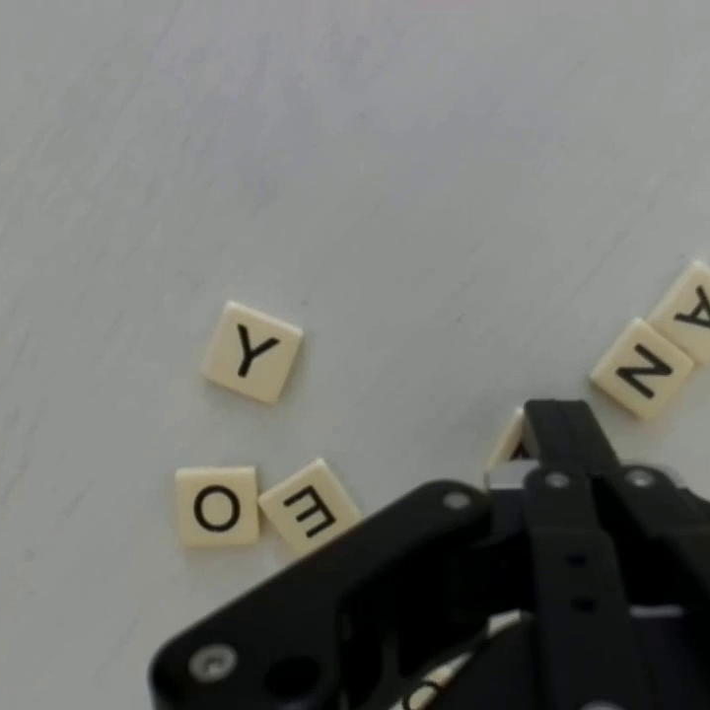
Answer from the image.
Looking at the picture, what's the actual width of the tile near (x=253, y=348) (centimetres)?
1.9 centimetres
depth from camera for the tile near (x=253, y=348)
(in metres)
0.164 metres
